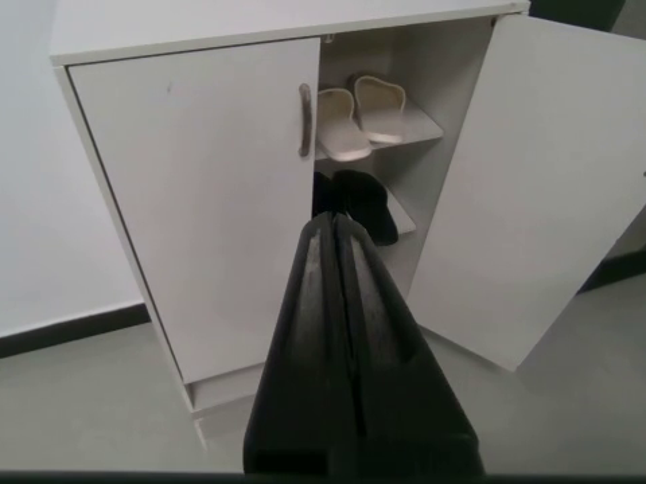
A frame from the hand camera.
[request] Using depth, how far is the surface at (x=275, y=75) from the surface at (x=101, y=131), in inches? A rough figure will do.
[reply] They're about 8 in apart.
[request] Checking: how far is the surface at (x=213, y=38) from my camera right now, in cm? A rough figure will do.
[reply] 43 cm or so.
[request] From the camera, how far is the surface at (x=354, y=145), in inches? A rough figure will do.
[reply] Roughly 27 in from the viewpoint.
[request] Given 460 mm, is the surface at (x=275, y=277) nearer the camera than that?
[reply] No.
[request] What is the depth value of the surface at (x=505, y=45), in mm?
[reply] It's roughly 591 mm from the lens.
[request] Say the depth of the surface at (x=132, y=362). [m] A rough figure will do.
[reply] 1.08 m.
